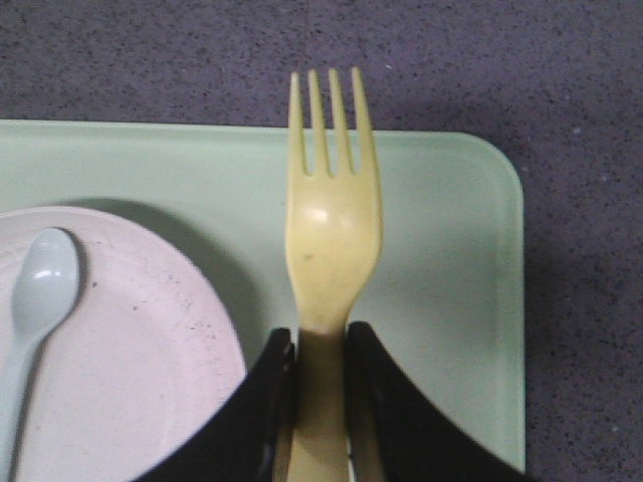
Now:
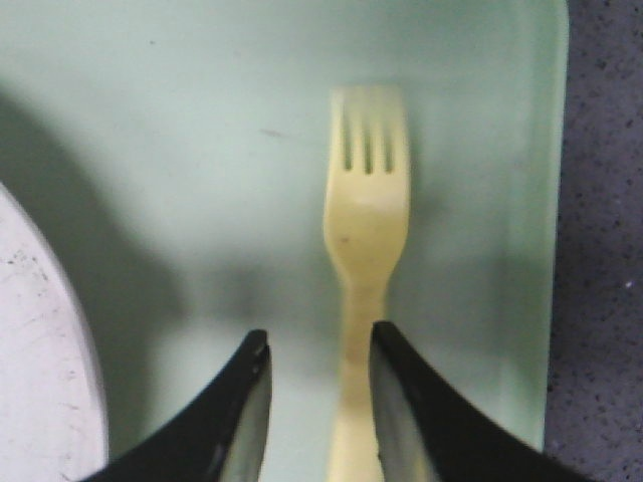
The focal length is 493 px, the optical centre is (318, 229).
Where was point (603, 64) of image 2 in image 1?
[549, 214]
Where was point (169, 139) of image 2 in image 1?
[284, 256]
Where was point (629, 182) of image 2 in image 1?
[574, 286]
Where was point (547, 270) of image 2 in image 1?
[520, 341]
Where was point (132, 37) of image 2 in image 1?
[266, 199]
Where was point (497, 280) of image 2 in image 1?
[490, 349]
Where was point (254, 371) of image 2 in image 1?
on the gripper
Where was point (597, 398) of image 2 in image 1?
[567, 435]
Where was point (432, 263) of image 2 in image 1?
[447, 336]
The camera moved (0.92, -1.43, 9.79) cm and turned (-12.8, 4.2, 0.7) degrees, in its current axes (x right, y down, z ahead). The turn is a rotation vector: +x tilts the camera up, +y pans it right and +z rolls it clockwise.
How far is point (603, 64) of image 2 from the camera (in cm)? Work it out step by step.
Match in image 1: (549, 214)
Lens distortion: small
Without the rotation = (549, 214) rotated by (12.8, -4.2, -0.7) degrees = (512, 101)
Shift in x = 512 - 603 = -91 px
Pixels from centre = 512 - 318 = 194 px
Depth = (focal length × move right - pixels from centre × move ahead) / shift = (493 × 0.92 - 194 × 9.79) / (-91) = (453.56 - 1899.26) / (-91) = -1445.7 / (-91) = 15.9 cm
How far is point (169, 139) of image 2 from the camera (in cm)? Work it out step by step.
Match in image 1: (284, 256)
Lens distortion: small
Without the rotation = (284, 256) rotated by (12.8, -4.2, -0.7) degrees = (246, 145)
Shift in x = 246 - 169 = 77 px
Pixels from centre = 246 - 318 = -72 px
Depth = (focal length × move right - pixels from centre × move ahead) / shift = (493 × 0.92 - (-72) × 9.79) / 77 = (453.56 - (-704.88)) / 77 = 1158.44 / 77 = 15.0 cm
